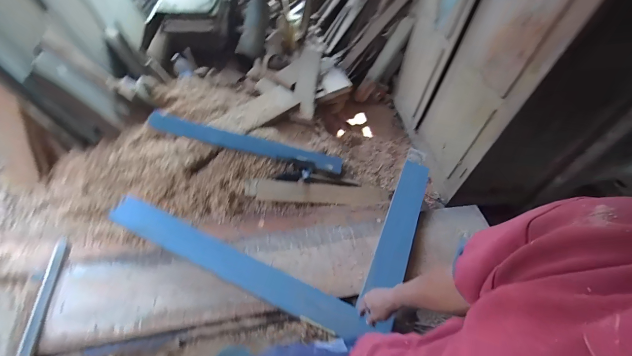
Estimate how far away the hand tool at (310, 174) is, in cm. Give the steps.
Edges: (271, 177), (360, 185)
Physical span across the view: about 43.7 cm
Span in the image = sqrt((360 - 271)^2 + (185 - 177)^2) = 89 px
Focal length: about 290 px
Depth = focal length * physical span / span in the image = 290 * 43.7 / 89 = 142.4 cm
